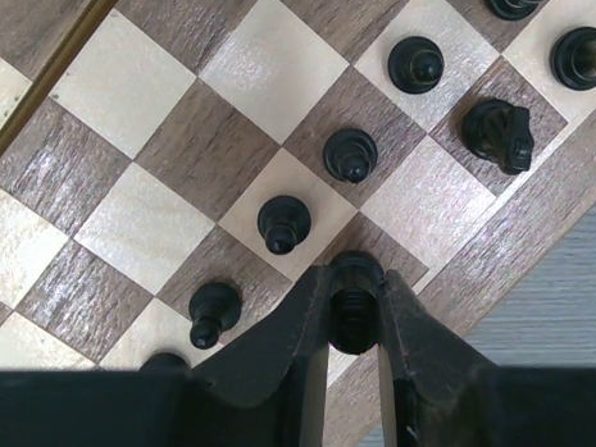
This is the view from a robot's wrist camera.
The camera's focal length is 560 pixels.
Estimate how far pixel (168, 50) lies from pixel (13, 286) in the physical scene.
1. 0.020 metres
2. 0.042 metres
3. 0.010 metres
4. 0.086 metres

4. 0.086 metres

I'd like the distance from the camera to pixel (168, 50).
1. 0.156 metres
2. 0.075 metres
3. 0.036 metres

1. 0.156 metres

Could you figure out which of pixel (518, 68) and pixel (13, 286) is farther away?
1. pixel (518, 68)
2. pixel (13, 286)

2. pixel (13, 286)

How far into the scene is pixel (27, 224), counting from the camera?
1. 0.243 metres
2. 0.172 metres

2. 0.172 metres

